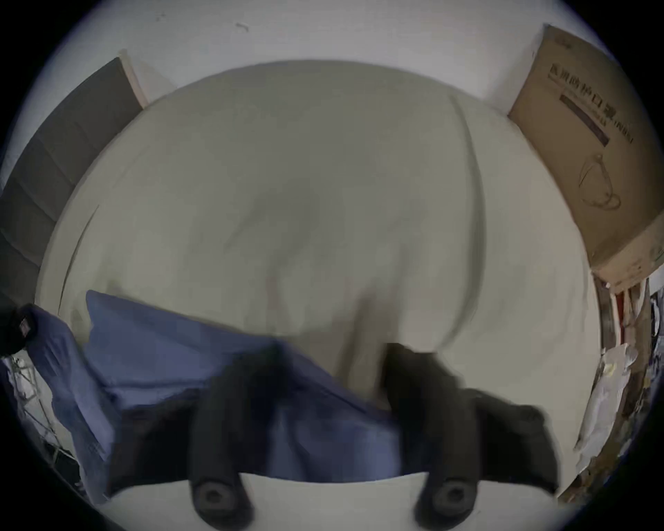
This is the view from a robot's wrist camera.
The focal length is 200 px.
- From this vantage point, how far off is the spot at x=334, y=211? Give it in cm. Roughly is fine.
= 14
- Who's farther from the camera here, the spot at x=270, y=100 or the spot at x=483, y=357?
= spot at x=270, y=100
- The spot at x=326, y=222: less than 30 centimetres from camera? Answer yes or no.
= yes
- How far back from the lens is the spot at x=331, y=268? Give it in cm. Roughly is fine.
= 13
- Need depth of the spot at x=302, y=192 from the camera. Give it in cm. Roughly is fine.
= 15
